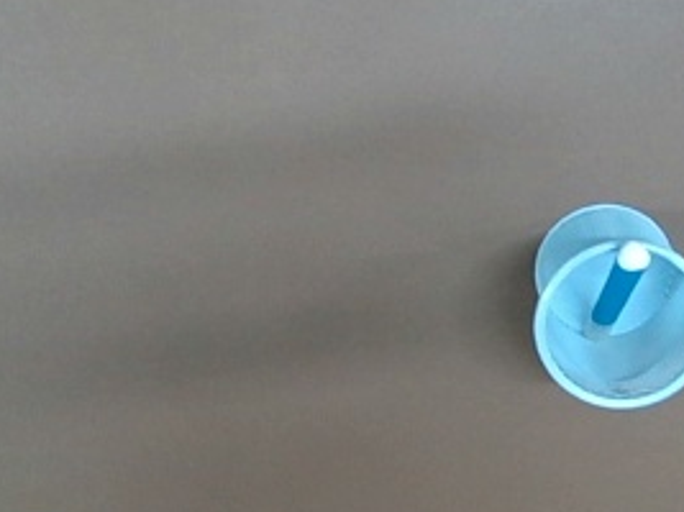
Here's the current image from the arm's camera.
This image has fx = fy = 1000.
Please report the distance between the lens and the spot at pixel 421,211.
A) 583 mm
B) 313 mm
A)
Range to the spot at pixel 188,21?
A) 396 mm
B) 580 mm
B)
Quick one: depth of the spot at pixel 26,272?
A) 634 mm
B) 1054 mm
A)
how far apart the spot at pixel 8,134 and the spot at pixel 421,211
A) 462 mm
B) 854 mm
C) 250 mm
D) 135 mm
C)
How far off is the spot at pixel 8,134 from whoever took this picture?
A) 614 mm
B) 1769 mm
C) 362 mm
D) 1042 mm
A)
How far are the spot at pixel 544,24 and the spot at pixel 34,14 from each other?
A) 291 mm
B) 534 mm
A)
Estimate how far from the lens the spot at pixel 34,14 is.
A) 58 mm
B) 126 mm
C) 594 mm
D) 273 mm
C)
